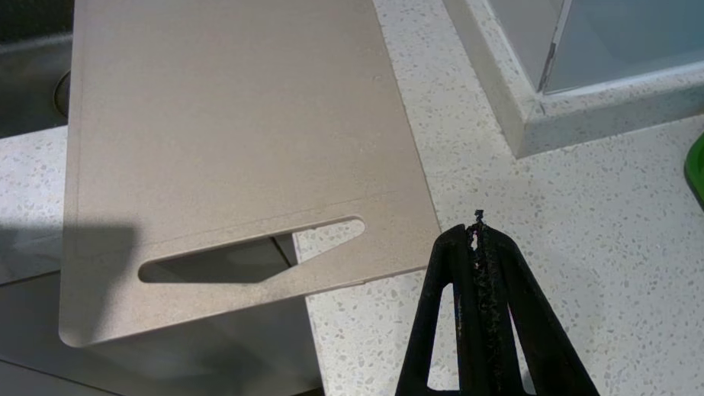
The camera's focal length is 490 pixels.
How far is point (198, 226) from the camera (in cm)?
31.8
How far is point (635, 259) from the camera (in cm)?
32.3
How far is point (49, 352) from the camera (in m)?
0.509
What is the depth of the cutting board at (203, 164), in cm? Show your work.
Real size ≈ 23.9 cm
Endpoints: (68, 164), (419, 164)
Size in the image = 419 - 68 = 351 px
Depth = focal length · real size / size in the image = 490 · 23.9 / 351 = 33.4 cm
